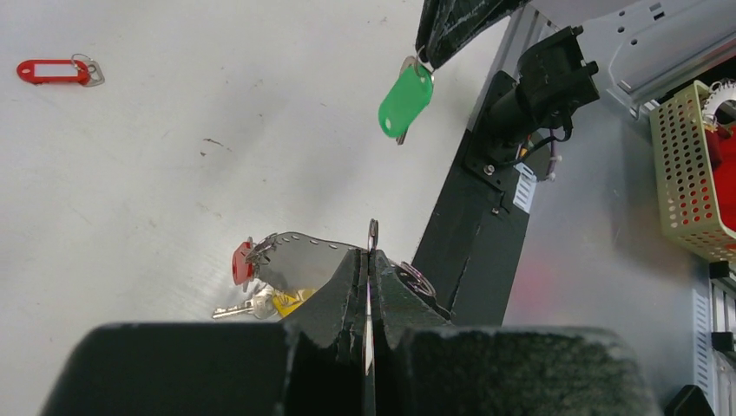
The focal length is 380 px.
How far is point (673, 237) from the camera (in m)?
0.59
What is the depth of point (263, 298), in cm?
32.0
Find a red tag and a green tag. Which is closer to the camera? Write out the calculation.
Red tag: at (39, 71), depth ≈ 30.7 cm
Green tag: at (407, 99), depth ≈ 20.1 cm
Comparison: 20.1 < 30.7
Answer: green tag
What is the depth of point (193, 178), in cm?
33.5
